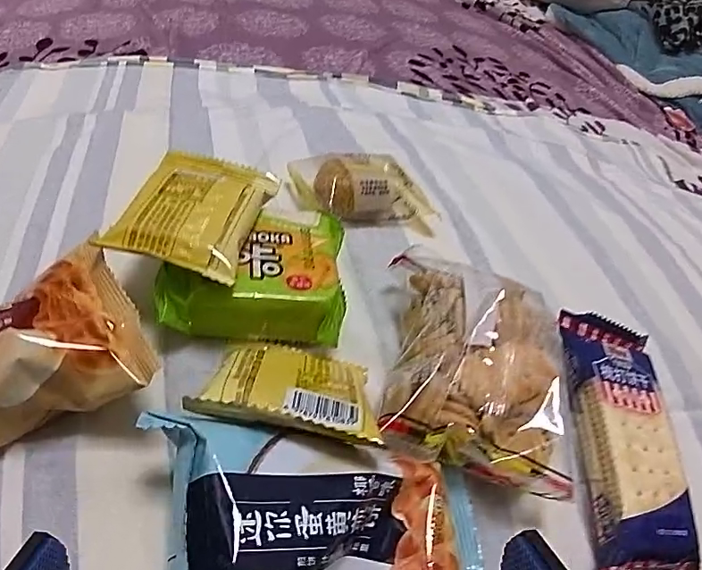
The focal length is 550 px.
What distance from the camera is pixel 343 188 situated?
0.264 meters

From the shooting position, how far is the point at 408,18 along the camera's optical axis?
0.820m

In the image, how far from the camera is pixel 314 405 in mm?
151

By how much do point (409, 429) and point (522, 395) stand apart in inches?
1.80

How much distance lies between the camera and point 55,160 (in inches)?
11.17

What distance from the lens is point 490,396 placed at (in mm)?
177

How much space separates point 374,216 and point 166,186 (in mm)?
107

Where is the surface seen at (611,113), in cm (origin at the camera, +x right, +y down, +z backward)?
(41.9, -28.8, -78.8)

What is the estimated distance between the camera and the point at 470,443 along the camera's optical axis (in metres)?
0.166

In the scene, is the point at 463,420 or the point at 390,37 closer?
the point at 463,420

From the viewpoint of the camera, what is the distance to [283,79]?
0.547 metres

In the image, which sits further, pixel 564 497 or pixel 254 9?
pixel 254 9

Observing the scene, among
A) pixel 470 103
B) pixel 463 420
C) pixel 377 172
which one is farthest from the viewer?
pixel 470 103

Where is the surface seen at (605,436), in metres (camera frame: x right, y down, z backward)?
(0.101, 0.054, -0.194)

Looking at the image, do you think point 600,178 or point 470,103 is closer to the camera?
point 600,178

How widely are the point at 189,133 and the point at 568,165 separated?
30.2cm

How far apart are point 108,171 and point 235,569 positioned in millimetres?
237

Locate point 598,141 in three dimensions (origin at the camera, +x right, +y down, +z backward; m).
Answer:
(0.338, -0.205, -0.681)

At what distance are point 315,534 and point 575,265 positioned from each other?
240mm

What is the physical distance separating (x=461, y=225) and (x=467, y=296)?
0.118 metres

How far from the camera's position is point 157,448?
0.166m

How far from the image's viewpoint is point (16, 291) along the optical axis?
0.663ft

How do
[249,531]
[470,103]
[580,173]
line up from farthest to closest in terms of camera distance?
[470,103], [580,173], [249,531]
